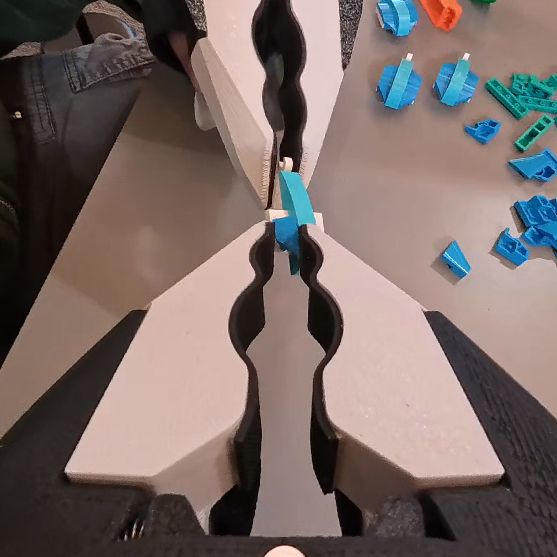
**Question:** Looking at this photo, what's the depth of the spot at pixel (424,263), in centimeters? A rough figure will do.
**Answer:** The camera is 23 cm from the spot at pixel (424,263).

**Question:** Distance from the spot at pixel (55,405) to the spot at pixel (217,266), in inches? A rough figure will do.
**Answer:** My estimate is 2 in.

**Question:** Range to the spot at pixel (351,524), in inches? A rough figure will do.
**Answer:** I'd estimate 7 in.

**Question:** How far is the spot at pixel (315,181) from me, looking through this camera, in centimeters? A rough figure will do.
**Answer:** Somewhere near 25 cm.

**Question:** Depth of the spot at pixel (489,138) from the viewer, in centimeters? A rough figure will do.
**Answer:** About 26 cm from the camera.

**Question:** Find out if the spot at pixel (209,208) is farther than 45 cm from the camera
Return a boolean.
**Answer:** False

